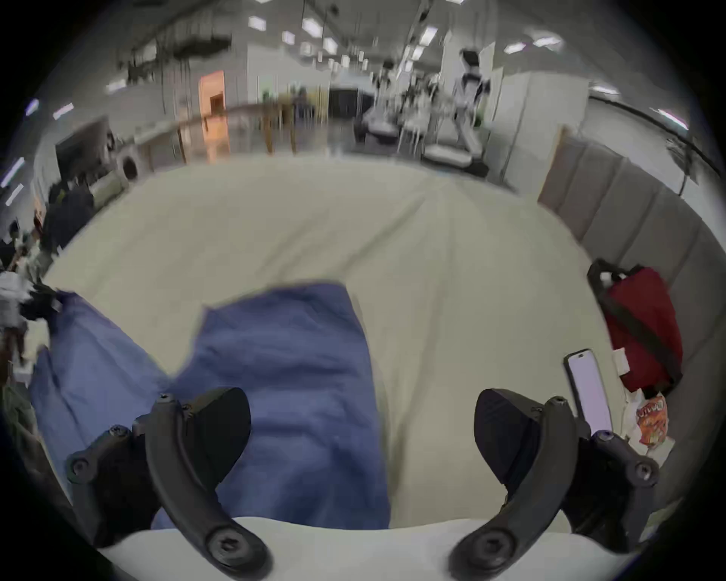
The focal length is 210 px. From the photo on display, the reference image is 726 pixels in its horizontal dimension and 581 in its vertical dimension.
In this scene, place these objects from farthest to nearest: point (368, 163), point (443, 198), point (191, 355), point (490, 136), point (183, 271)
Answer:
point (490, 136) > point (368, 163) > point (443, 198) > point (183, 271) > point (191, 355)

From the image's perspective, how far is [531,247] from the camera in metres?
0.33

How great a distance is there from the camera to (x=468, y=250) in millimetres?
294

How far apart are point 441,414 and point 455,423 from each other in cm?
1.4

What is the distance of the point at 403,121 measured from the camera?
339.4 centimetres

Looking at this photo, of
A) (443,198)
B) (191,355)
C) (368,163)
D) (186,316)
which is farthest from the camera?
(368,163)

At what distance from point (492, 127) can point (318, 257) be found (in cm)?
389.9

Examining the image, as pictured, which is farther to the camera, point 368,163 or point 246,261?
point 368,163

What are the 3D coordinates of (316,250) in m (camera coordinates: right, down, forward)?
(-0.059, -0.051, 0.262)

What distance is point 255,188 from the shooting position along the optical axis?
40.7cm

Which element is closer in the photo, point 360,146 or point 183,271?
point 183,271

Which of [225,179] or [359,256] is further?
[225,179]

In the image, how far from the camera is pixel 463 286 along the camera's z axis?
24.0 centimetres

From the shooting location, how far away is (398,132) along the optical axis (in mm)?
2753

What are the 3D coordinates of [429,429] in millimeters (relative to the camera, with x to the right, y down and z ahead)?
(50, 103, 134)

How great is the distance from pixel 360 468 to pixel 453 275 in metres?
0.23

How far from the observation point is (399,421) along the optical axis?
5.42 inches

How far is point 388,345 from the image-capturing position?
0.18 m

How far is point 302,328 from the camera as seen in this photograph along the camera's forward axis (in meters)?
0.18

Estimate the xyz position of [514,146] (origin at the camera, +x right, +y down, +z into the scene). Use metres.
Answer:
(1.961, -1.870, 1.911)

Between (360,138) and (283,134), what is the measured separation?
9.282 ft

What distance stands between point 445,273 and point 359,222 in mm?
150

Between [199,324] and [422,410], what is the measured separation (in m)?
0.22
